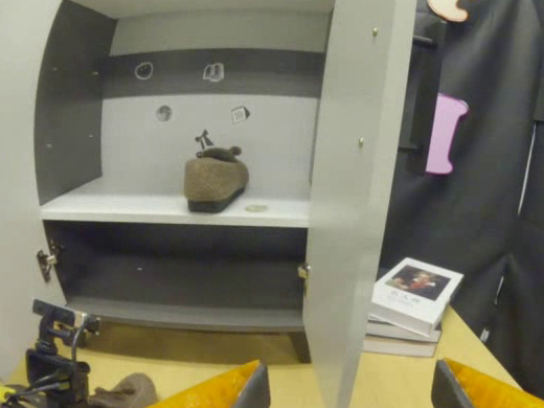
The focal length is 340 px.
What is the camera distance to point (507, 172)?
945mm

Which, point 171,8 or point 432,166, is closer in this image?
point 171,8

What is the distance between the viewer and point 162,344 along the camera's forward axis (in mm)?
603

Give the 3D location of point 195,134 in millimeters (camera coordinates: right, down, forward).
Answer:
(-180, -179, 733)

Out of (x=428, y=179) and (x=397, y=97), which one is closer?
(x=397, y=97)

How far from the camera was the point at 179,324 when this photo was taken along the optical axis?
0.51 m

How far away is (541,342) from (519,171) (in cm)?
71.4

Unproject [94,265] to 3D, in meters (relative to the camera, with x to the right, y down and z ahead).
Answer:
(-0.418, 0.142, 0.679)

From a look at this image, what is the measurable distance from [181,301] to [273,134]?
440 mm

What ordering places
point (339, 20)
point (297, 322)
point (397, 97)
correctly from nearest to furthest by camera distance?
point (397, 97) → point (339, 20) → point (297, 322)

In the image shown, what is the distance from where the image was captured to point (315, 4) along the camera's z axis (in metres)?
0.58

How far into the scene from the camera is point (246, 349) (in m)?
0.59

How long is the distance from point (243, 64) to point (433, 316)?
2.428ft

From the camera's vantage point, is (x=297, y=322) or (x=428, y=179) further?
(x=428, y=179)

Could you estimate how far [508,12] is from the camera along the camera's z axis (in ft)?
2.63

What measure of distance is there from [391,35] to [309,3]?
0.52 metres

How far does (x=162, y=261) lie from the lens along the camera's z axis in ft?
2.40

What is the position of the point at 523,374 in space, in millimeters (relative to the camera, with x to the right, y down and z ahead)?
(893, 708, 807)

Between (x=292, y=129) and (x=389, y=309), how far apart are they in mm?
491

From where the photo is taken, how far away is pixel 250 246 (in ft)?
2.62

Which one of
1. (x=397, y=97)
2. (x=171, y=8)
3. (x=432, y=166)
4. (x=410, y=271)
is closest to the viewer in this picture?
(x=397, y=97)

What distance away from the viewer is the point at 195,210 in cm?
52.0

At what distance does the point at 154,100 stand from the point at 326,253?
0.59m
